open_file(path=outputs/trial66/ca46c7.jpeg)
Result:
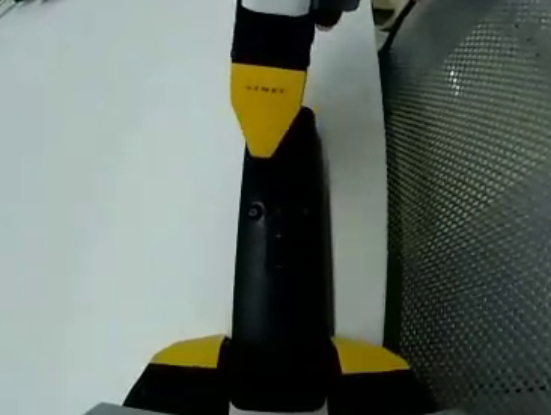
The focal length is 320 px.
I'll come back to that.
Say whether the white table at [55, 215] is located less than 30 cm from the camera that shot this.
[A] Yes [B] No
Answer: [A] Yes
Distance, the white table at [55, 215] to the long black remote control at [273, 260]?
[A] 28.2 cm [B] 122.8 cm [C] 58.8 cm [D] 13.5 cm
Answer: [D] 13.5 cm
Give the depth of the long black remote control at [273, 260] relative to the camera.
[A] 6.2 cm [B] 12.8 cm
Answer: [B] 12.8 cm
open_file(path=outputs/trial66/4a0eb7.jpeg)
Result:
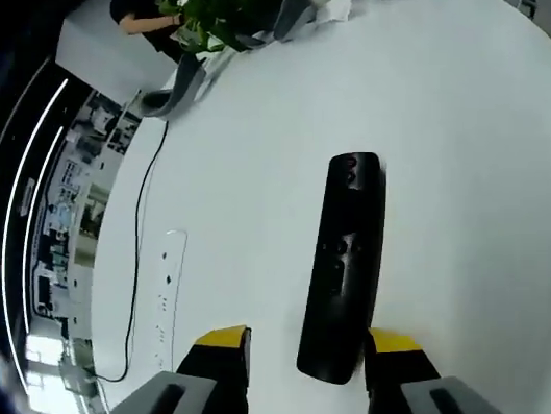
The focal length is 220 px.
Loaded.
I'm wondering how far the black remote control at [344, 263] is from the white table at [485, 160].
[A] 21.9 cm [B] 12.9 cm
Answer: [B] 12.9 cm
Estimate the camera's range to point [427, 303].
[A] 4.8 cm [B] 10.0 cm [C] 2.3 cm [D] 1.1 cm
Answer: [B] 10.0 cm
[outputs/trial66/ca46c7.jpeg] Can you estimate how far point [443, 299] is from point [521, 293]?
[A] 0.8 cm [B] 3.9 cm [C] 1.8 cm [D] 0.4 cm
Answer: [B] 3.9 cm
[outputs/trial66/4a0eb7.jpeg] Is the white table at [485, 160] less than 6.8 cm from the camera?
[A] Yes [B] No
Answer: [B] No
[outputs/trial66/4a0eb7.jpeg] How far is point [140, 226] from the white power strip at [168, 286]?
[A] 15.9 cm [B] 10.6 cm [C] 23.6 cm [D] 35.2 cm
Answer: [A] 15.9 cm
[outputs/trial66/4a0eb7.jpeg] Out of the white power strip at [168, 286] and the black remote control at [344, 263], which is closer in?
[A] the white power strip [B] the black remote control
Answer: [B] the black remote control
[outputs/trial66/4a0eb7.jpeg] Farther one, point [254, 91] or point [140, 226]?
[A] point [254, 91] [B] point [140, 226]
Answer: [B] point [140, 226]
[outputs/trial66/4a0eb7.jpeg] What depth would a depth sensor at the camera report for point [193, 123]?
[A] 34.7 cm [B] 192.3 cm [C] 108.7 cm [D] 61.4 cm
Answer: [A] 34.7 cm
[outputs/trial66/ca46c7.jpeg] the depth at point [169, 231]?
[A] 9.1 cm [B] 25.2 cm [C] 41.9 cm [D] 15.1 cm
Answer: [D] 15.1 cm
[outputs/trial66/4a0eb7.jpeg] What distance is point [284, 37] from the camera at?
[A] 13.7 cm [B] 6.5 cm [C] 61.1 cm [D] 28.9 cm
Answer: [D] 28.9 cm
